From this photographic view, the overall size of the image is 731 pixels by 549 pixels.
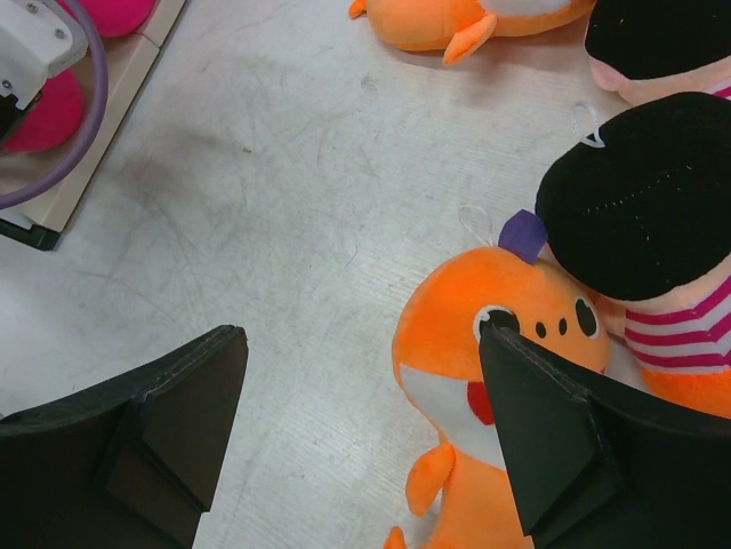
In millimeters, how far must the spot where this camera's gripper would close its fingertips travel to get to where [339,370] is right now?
206

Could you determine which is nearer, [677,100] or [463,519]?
[677,100]

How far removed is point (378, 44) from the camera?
1.329 feet

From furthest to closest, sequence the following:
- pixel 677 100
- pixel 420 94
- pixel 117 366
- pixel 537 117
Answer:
pixel 117 366, pixel 420 94, pixel 537 117, pixel 677 100

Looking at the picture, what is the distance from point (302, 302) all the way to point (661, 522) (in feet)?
1.06

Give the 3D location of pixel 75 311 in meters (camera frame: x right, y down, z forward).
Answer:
(-0.293, 0.039, 0.454)

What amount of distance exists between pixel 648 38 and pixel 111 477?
327 mm

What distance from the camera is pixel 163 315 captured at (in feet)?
1.36

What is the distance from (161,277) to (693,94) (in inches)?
16.59

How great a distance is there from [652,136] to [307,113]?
11.31 inches

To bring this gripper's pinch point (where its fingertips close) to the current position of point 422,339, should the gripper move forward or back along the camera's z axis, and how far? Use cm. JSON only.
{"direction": "forward", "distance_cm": 9.1}

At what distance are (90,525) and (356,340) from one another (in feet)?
0.92

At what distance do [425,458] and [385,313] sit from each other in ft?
0.39

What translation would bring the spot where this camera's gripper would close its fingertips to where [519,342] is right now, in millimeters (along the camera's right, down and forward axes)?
(45, 0, -28)

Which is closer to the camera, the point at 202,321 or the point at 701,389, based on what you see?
the point at 701,389

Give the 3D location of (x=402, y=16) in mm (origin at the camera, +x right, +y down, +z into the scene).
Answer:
(31, -202, 352)

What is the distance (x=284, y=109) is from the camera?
423 mm

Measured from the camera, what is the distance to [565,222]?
23.4 centimetres

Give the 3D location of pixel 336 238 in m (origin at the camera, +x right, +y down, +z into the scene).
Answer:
(-0.022, -0.029, 0.374)

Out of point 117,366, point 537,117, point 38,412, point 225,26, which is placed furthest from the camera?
point 225,26

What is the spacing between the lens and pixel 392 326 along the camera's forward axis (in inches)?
13.42

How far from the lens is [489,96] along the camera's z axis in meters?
0.36

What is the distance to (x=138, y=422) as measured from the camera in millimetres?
82

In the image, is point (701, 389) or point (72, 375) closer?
point (701, 389)

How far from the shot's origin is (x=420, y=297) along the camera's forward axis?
0.837 ft

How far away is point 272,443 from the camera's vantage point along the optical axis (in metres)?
0.35

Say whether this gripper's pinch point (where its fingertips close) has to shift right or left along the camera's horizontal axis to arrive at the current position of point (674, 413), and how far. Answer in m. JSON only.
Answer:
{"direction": "right", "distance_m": 0.055}
